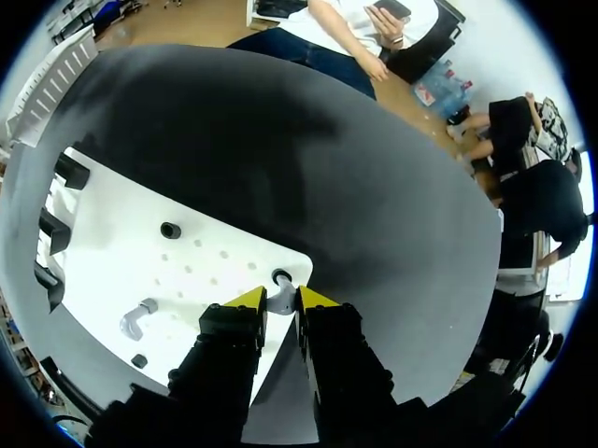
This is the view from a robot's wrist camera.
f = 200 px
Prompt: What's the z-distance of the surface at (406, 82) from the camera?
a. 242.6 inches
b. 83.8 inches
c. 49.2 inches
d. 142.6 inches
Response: c

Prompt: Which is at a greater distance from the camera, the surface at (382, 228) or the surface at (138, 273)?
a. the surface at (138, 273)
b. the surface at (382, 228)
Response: b

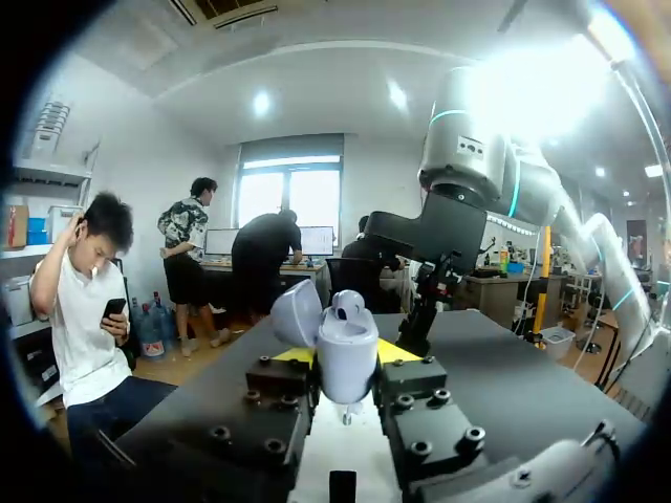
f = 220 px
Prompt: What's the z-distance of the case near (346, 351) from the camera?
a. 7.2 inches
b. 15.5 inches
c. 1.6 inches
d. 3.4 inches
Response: d

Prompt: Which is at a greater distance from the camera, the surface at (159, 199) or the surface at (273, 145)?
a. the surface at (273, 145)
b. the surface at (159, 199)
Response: a

